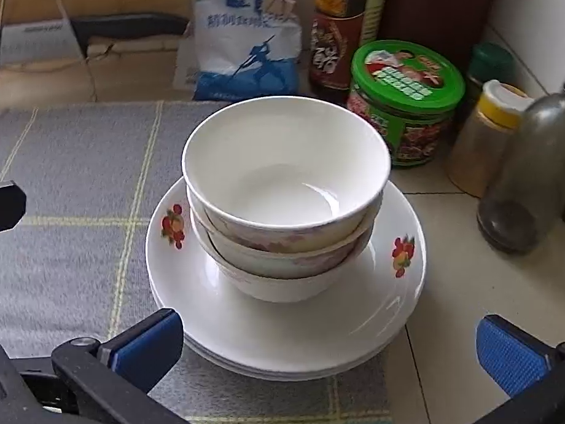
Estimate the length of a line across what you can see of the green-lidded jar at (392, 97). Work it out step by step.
Actual span: about 9.5 cm
Edge pixels: (352, 77), (448, 125)
Span in the image = sqrt((448 - 352)^2 + (125 - 77)^2) = 107 px
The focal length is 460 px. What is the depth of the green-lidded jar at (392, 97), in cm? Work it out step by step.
Distance from the camera = focal length * actual span / span in the image = 460 * 9.5 / 107 = 40.8 cm
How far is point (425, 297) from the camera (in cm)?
32.5
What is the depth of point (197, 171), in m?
0.239
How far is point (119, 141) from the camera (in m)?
0.397
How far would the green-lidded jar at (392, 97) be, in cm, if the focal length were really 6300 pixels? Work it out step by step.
Distance from the camera = focal length * actual span / span in the image = 6300 * 9.5 / 107 = 559.3 cm
